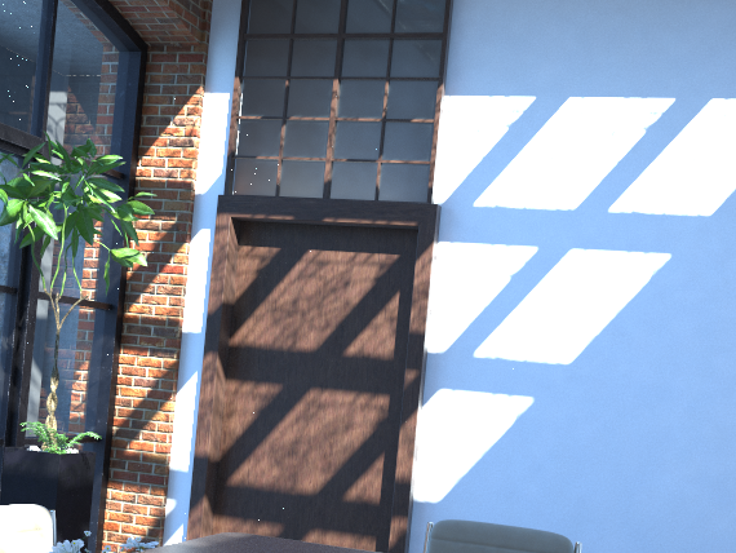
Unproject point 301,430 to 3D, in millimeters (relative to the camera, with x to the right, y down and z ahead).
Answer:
(-405, 939, 6913)

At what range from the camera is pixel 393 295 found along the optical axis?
683 centimetres

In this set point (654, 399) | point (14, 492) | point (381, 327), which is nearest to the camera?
point (14, 492)

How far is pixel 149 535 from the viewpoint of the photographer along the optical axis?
23.1ft

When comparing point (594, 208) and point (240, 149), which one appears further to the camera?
point (240, 149)

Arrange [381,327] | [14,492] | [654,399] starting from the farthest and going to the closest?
1. [381,327]
2. [654,399]
3. [14,492]

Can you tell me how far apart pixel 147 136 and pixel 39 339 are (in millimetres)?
1544

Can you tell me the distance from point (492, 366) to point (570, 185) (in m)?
1.10

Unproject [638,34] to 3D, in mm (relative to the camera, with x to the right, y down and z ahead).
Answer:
(1497, -1330, 6491)

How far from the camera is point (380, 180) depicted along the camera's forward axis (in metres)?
6.83

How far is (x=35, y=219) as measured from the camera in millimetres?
5521

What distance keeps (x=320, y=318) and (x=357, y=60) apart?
155 centimetres

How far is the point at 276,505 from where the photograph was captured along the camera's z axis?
6907mm

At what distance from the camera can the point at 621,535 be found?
6.18 metres

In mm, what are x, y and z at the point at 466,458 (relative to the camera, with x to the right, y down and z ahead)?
(568, 1042, 6510)

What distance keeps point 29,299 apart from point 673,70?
375cm

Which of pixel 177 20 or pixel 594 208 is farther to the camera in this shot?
pixel 177 20

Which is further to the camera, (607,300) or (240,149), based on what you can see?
(240,149)

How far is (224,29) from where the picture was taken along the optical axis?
24.0ft

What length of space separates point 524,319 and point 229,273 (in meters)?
1.86

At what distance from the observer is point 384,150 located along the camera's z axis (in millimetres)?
6839

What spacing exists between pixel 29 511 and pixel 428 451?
3528 millimetres

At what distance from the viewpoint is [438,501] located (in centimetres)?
653
